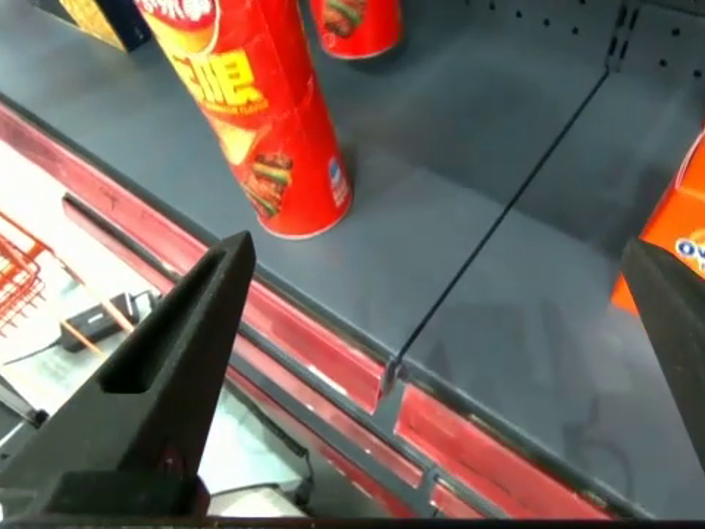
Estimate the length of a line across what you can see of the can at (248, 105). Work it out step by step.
True span ≈ 5.7 cm
Opposite edges: (212, 126), (312, 69)
Apparent span = √((312 − 212)² + (126 − 69)²) = 115 px
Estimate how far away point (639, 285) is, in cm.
11.4
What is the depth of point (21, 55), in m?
0.479
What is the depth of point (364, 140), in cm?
37.1
